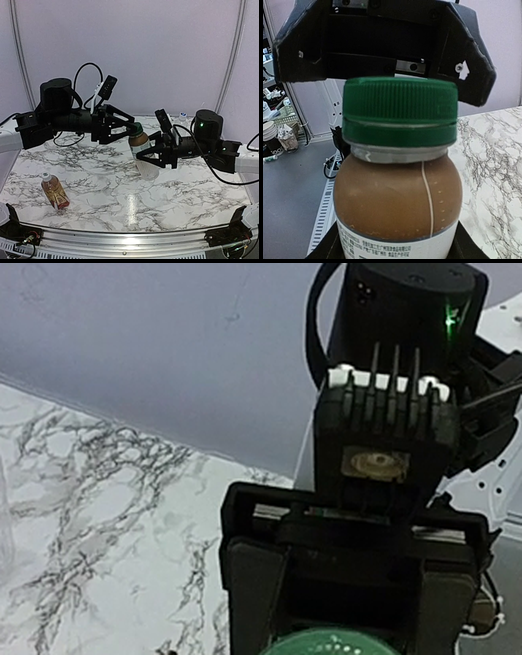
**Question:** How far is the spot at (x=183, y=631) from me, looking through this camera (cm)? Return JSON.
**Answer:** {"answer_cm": 51.1}

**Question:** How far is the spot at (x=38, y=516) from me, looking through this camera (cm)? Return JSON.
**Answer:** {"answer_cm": 57.9}

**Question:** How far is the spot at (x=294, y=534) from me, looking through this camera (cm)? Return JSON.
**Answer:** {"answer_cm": 18.2}

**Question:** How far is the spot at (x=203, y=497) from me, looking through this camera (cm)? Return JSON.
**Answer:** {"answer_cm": 67.2}

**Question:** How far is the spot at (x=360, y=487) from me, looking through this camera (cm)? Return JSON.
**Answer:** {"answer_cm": 15.7}

